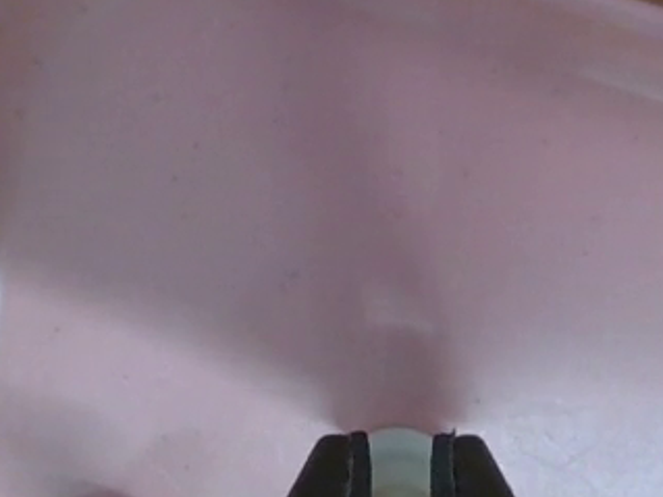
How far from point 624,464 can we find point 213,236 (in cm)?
6.1

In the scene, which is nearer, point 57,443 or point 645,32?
point 645,32

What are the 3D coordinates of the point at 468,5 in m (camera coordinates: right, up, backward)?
(0.014, 0.025, -0.081)

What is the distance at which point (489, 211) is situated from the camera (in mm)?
94

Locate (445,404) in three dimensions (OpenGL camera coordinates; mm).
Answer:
(15, -20, -104)

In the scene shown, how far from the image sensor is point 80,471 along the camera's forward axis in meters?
0.11

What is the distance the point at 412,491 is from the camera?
98mm

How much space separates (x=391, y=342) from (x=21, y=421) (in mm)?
50

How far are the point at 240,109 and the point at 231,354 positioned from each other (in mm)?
31

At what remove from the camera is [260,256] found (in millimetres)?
99

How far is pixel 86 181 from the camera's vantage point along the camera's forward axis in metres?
0.10

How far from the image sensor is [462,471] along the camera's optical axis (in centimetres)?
8.0

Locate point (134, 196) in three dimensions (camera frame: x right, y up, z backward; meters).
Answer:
(-0.023, 0.006, -0.097)

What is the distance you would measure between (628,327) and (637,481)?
0.02 meters

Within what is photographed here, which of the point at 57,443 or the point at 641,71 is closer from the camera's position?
the point at 641,71

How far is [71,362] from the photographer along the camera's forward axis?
0.350 feet

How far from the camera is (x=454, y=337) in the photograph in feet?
0.33

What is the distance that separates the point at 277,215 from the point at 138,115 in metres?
0.02

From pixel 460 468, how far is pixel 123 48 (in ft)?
0.19

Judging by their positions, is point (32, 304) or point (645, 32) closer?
point (645, 32)

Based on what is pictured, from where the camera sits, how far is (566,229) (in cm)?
9.4
